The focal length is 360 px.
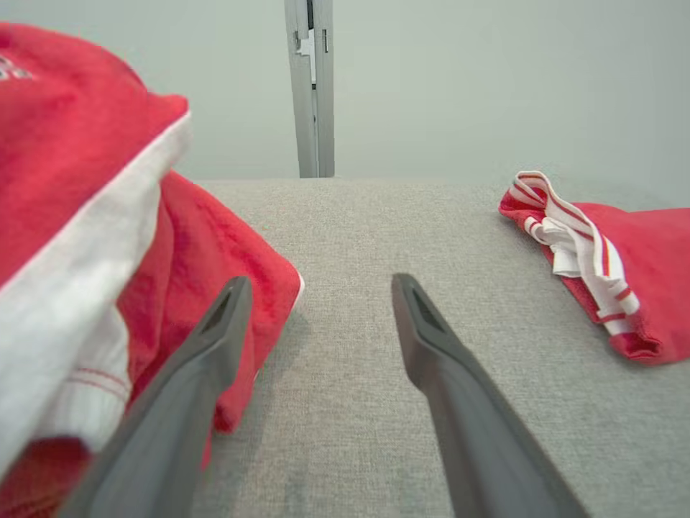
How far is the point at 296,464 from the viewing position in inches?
6.39

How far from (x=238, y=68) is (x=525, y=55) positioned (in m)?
0.488

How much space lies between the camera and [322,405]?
184mm

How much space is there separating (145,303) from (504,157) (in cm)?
72.3

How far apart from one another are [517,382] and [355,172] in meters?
0.597

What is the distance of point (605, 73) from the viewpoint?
2.020 feet

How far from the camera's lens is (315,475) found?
0.160 meters

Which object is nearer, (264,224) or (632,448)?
(632,448)

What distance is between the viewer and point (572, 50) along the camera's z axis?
0.598m

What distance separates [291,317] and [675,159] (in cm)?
82.0

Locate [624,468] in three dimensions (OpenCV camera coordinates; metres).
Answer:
(0.127, 0.095, 0.169)

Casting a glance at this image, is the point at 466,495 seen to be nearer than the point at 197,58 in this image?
Yes

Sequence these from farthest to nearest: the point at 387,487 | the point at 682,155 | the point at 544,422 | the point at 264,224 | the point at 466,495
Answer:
1. the point at 682,155
2. the point at 264,224
3. the point at 544,422
4. the point at 387,487
5. the point at 466,495

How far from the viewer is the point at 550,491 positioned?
0.055 meters

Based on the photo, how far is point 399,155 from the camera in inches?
28.18

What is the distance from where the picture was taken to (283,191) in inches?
15.44

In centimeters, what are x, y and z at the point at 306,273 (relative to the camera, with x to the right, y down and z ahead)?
(-2.9, 1.1, 26.5)

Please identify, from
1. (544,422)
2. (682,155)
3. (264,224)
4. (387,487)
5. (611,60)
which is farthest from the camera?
(682,155)

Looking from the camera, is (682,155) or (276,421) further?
(682,155)

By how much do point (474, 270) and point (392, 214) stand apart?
0.326 feet

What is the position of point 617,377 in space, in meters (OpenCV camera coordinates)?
(0.149, 0.065, 0.205)

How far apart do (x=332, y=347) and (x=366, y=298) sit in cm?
4.8

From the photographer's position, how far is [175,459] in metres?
0.059
